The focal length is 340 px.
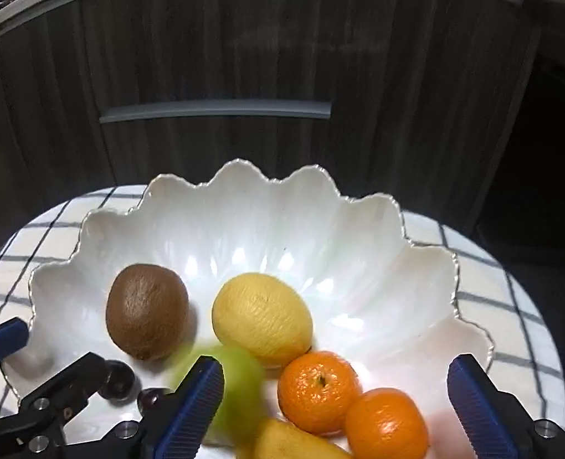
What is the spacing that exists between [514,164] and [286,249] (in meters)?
0.604

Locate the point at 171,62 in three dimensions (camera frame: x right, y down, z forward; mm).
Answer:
(-256, -372, 668)

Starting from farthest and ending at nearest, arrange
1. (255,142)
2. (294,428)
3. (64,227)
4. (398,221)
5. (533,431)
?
1. (255,142)
2. (64,227)
3. (398,221)
4. (294,428)
5. (533,431)

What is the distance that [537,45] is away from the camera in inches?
18.33

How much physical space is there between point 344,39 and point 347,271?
54.1 cm

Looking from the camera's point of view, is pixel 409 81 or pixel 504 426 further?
pixel 409 81

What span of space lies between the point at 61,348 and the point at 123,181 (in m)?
0.800

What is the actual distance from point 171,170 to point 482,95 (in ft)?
2.501

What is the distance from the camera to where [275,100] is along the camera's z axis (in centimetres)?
70.8

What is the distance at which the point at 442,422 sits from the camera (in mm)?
135

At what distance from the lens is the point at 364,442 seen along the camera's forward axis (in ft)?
0.414

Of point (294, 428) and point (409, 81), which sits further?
point (409, 81)

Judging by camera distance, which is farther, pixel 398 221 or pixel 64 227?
pixel 64 227

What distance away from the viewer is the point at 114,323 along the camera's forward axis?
0.622 feet

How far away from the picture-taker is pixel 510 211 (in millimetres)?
615

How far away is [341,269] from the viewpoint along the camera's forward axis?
0.808ft

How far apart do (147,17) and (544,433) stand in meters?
0.831

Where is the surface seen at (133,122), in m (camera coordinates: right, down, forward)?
(-0.376, -0.271, 0.769)

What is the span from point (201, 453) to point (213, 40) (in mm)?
706

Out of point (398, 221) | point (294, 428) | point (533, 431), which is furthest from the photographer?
point (398, 221)

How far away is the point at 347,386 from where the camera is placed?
0.159m

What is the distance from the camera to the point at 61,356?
0.184 meters

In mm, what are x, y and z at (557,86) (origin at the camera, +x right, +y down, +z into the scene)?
(466, -277, 420)
